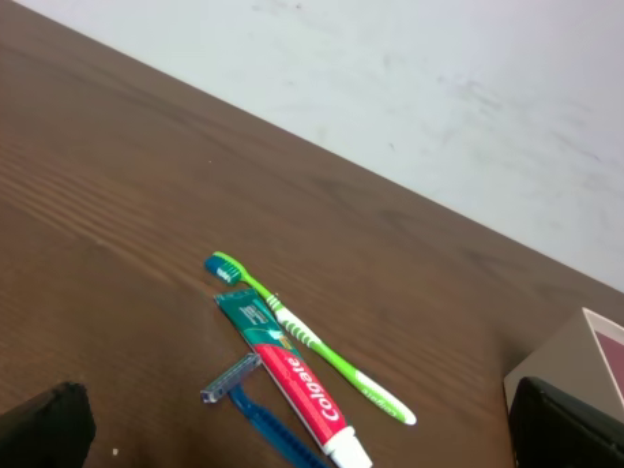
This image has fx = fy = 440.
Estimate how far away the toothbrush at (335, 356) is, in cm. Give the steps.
True size ≈ 18.4 cm
Endpoints: (211, 256), (415, 420)
Apparent size = √((415 - 211)² + (420 - 256)²) = 262 px
Depth = focal length × true size / apparent size = 440 × 18.4 / 262 = 30.9 cm
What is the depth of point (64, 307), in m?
0.27
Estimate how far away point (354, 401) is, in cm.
29.4
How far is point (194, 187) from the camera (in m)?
0.41
